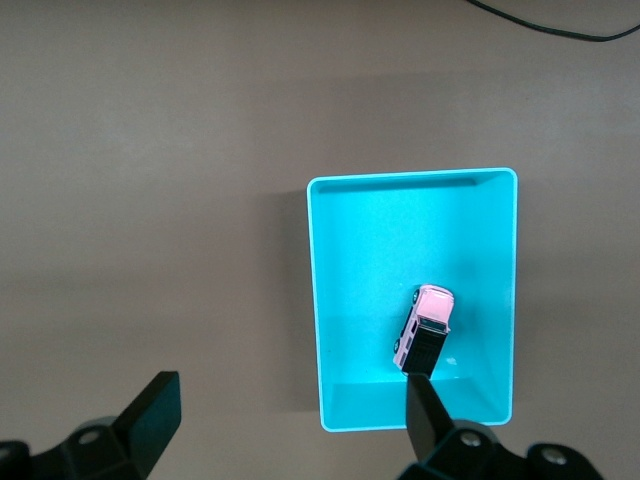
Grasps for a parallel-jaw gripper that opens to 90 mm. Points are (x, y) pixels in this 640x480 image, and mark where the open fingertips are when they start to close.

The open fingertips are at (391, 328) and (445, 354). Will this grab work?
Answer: Yes

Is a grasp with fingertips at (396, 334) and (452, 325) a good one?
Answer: Yes

